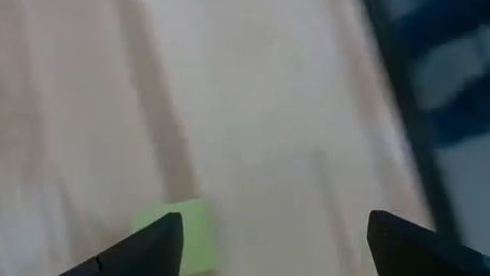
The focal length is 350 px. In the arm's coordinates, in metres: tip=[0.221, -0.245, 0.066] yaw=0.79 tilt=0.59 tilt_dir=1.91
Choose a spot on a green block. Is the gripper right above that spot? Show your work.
Green block: pixel (198, 262)
Where the gripper would land: (224, 230)
Error right in the image ≈ -0.017 m
Error up in the image ≈ -0.014 m
Image right, in the arm's axes = (cos(yaw), sin(yaw)) = (cos(0.79), sin(0.79)) = (0.704, 0.710)
Image up, in the arm's axes = (-sin(yaw), cos(yaw)) = (-0.710, 0.704)
Move = error right × image right + error up × image up = -0.017 × (0.704, 0.710) + (-0.014) × (-0.710, 0.704) = (-0.002, -0.022) m
New position = tip + move = (0.221, -0.245) + (-0.002, -0.022) = (0.219, -0.267) m
Length of the move = √((-0.002)² + (-0.022)²) = 0.022 m
Lined up (within 0.02 m)? 0.022 ≥ 0.02, so no
